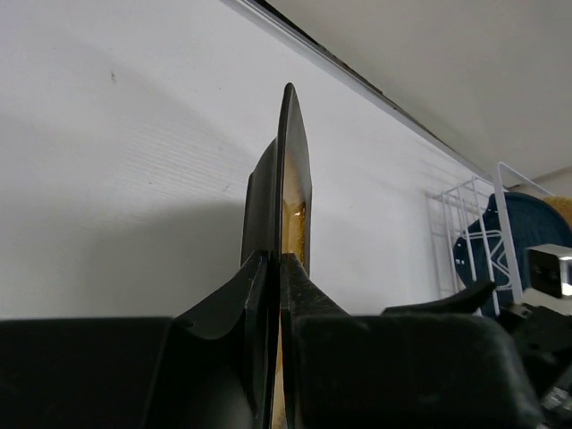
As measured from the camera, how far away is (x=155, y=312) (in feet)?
0.885

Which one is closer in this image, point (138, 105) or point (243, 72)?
point (138, 105)

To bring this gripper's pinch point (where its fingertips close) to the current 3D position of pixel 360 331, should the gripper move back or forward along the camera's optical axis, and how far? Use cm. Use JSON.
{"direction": "back", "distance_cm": 11.6}

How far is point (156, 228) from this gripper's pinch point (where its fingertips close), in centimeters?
17.0

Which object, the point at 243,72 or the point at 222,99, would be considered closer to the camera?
the point at 222,99

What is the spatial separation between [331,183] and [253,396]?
366 millimetres

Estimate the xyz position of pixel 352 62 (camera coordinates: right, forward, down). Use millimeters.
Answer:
(96, 522, -236)

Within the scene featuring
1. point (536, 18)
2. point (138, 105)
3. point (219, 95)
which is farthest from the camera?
point (536, 18)

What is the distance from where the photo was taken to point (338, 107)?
478 mm

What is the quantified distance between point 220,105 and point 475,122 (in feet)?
1.673

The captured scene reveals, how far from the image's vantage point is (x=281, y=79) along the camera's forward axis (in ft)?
1.378

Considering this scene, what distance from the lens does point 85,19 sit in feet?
0.938

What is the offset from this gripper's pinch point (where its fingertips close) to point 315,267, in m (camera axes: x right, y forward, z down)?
(0.035, 0.235, 0.037)

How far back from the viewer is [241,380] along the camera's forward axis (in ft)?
0.216

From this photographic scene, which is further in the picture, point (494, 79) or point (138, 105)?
point (494, 79)

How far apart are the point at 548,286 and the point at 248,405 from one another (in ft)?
1.157

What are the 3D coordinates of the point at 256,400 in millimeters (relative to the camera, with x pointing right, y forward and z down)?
(-8, 90, 47)

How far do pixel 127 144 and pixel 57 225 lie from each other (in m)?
0.084

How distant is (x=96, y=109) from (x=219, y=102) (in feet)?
0.385

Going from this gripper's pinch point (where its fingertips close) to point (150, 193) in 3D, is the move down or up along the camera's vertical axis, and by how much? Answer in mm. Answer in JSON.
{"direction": "up", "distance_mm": 38}

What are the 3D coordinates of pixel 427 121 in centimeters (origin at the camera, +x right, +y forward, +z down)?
(25.8, 64.6, -18.1)

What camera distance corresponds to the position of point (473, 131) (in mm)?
669

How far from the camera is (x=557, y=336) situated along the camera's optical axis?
0.267 m

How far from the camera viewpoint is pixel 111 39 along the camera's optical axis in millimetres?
296

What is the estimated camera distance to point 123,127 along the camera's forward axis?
0.941ft

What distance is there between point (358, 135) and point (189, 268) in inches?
12.37

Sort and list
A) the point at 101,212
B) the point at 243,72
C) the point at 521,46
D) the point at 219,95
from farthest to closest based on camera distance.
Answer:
the point at 521,46 > the point at 243,72 > the point at 219,95 > the point at 101,212
